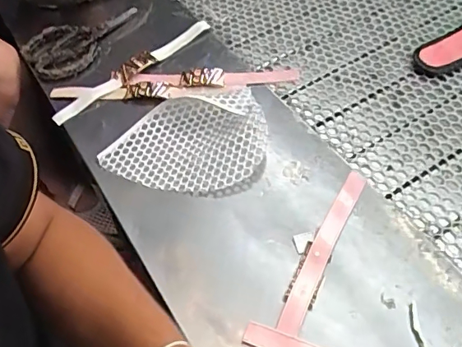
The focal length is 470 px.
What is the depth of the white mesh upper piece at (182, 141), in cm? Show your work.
Opposite edges: (97, 160), (267, 136)
True size ≈ 20.2 cm
Size in pixels = √((267 − 97)² + (160 − 136)²) = 172 px
Distance = focal length × true size ÷ size in pixels = 470 × 20.2 ÷ 172 = 55.2 cm
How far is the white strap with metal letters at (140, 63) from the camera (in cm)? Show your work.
Opposite edges: (51, 119), (206, 21)
True size ≈ 25.2 cm
Size in pixels = √((206 − 51)² + (119 − 21)²) = 183 px
Distance = focal length × true size ÷ size in pixels = 470 × 25.2 ÷ 183 = 64.7 cm
